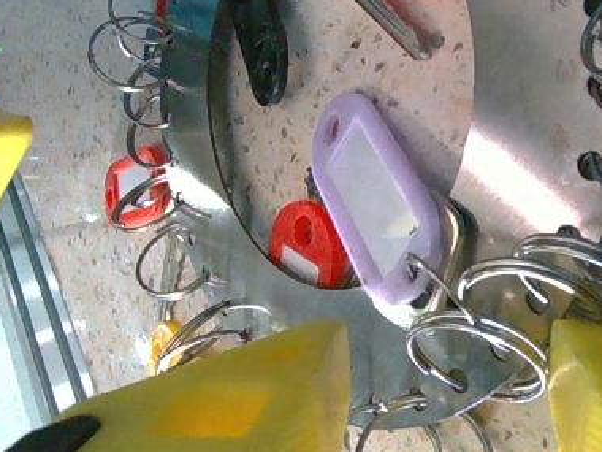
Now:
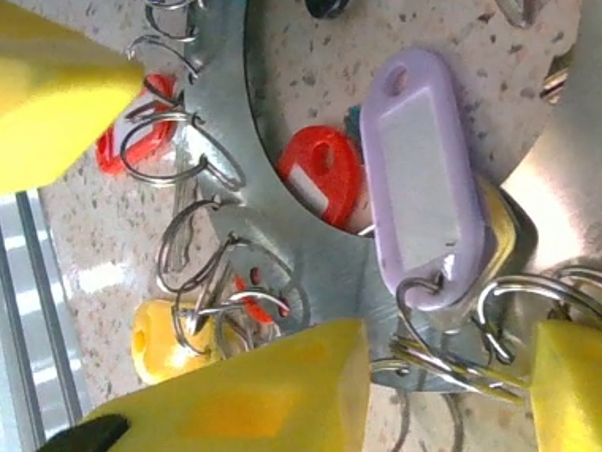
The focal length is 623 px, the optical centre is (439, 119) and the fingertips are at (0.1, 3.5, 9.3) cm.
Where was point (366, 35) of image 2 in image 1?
[309, 108]
